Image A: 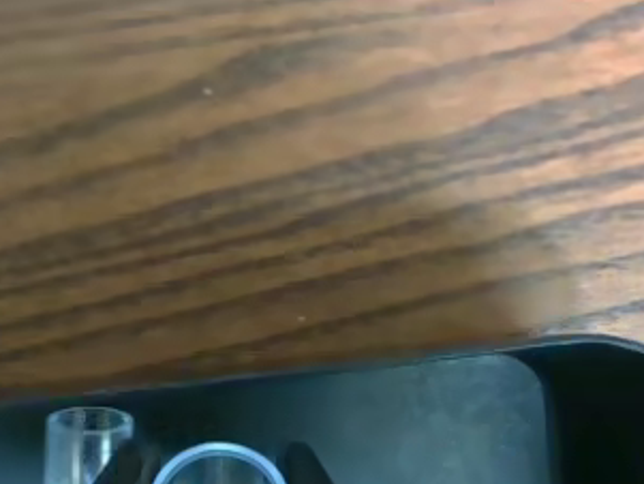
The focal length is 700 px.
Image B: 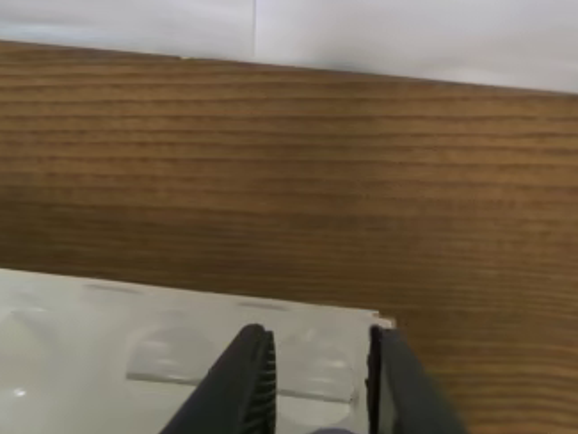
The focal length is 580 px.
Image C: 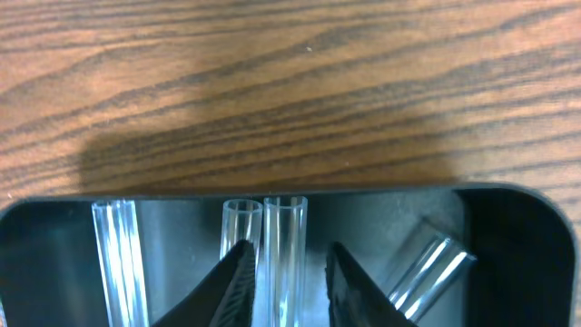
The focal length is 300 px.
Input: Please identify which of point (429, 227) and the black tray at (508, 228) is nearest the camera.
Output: The black tray at (508, 228).
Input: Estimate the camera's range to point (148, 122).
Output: About 136 mm.
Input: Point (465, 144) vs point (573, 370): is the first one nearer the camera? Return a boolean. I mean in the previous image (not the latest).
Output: False
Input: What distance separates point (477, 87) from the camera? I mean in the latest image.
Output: About 119 mm.
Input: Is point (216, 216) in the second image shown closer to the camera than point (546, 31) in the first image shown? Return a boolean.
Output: False
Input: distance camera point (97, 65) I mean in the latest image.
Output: About 136 mm.
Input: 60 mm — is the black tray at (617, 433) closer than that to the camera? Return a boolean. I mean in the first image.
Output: False
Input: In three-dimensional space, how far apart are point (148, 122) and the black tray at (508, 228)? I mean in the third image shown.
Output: About 150 mm.
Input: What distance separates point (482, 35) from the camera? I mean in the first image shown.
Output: About 150 mm.
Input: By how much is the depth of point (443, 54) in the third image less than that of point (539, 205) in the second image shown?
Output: 131 mm.
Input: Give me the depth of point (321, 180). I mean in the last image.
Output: About 129 mm.
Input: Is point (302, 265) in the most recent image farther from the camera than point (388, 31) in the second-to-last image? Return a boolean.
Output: False
